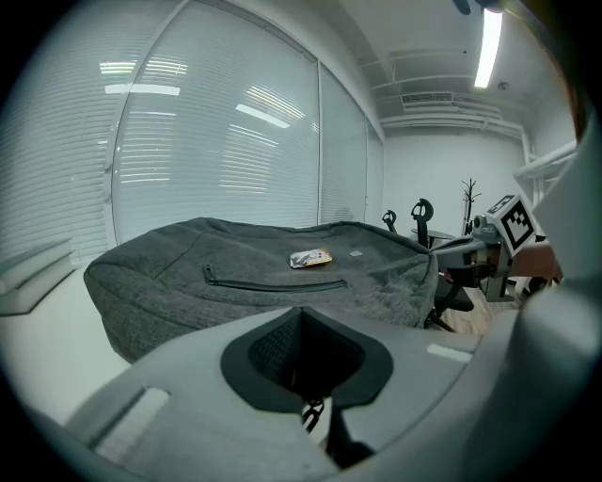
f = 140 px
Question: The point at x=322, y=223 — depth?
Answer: Roughly 109.5 centimeters.

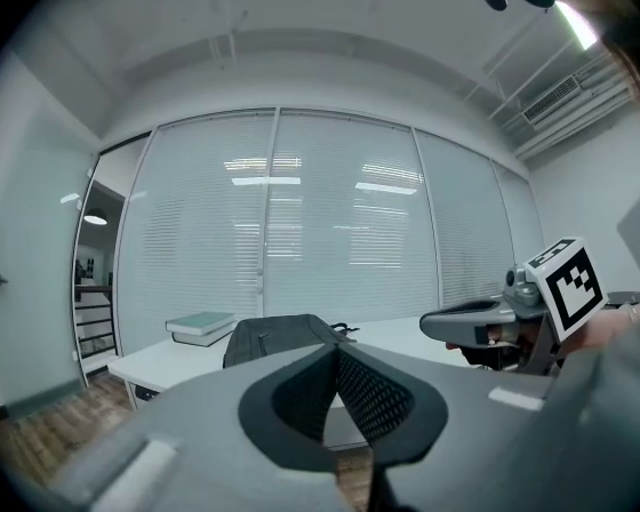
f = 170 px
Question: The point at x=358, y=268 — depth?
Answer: Roughly 96.1 centimeters.

